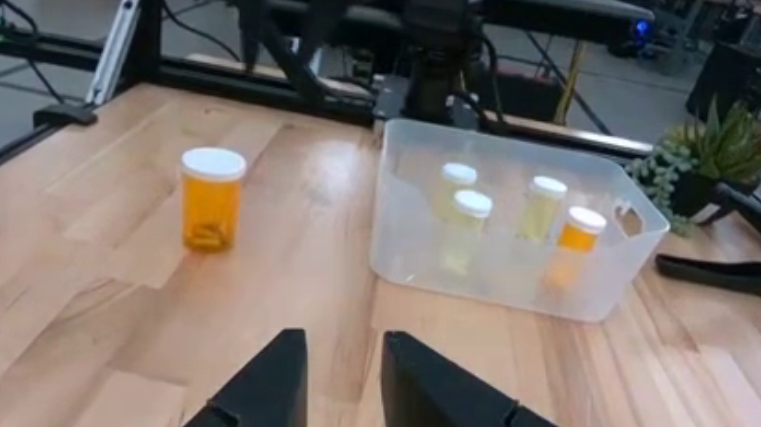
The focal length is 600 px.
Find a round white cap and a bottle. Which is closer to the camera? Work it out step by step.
Round white cap: pixel (214, 164), depth ≈ 41.3 cm
Bottle: pixel (546, 190), depth ≈ 46.4 cm
Depths: 41.3 < 46.4
Closer to the camera: round white cap
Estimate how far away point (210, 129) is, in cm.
64.9
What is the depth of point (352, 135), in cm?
70.0
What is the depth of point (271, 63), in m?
0.80
